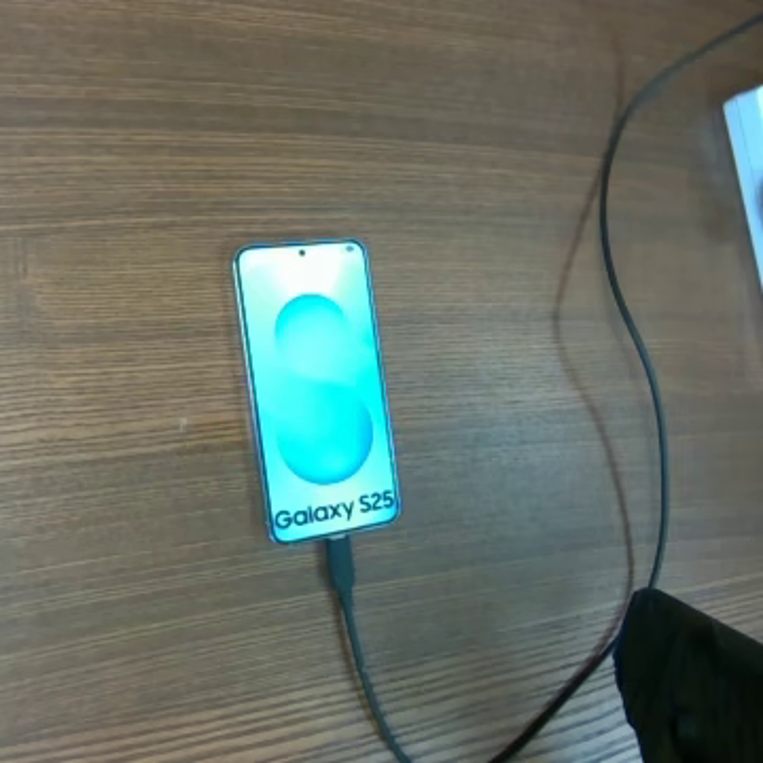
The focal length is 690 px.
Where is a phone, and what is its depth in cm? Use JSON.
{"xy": [304, 285], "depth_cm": 34.2}
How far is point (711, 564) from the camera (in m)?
0.43
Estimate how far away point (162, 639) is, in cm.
31.9
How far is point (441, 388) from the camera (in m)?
0.38
